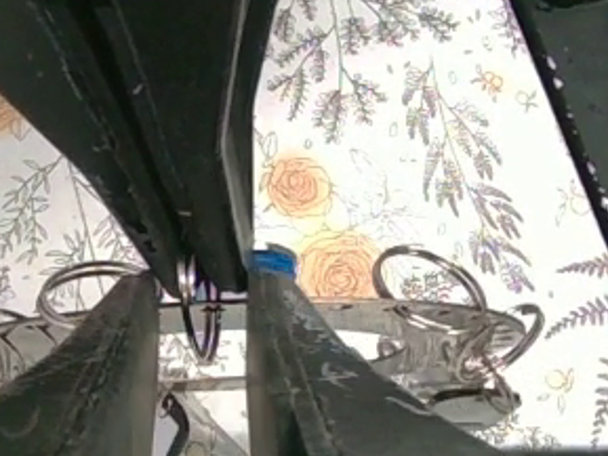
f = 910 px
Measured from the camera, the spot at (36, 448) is 7.4 cm away.
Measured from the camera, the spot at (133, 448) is 9.9 cm away.
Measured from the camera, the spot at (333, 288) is 36.6 cm away.
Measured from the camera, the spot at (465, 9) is 40.9 cm away.
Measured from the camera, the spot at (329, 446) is 7.8 cm away.
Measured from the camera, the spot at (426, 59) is 40.1 cm away.
